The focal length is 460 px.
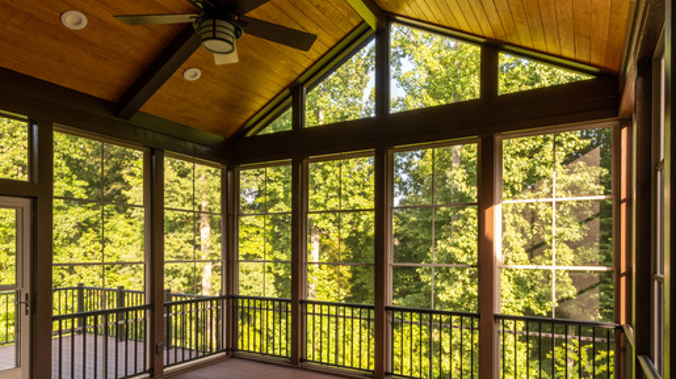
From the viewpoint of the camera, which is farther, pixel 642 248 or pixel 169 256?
pixel 169 256

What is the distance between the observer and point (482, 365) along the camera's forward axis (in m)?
4.55

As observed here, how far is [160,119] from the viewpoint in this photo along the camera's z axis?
547 cm

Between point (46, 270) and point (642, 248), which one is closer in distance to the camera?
point (642, 248)

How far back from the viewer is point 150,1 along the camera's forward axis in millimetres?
4132

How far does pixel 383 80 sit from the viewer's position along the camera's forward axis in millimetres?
5413

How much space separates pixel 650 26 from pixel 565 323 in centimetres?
284

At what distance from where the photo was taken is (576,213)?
4353 millimetres

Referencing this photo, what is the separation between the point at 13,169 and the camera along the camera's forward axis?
417 cm

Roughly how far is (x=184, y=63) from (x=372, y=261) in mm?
3065

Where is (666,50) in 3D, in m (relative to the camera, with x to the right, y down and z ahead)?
(1.19, -0.50, 1.71)

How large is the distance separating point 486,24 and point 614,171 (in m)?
1.78

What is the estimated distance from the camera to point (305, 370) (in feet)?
18.3

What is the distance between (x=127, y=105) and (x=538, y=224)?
4.40 metres

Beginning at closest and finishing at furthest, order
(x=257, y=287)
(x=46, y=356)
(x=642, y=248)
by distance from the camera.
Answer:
(x=642, y=248) → (x=46, y=356) → (x=257, y=287)

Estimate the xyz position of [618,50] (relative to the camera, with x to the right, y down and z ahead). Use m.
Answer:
(2.24, -1.10, 3.78)

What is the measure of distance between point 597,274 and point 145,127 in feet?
16.2

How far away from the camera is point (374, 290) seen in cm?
526

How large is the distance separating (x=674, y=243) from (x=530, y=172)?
316 centimetres

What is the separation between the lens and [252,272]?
6.33m

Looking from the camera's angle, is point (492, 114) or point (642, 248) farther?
point (492, 114)

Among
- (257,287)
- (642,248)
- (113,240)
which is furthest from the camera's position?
(257,287)

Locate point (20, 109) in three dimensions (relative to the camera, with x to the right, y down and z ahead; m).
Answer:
(-2.86, -0.71, 4.15)
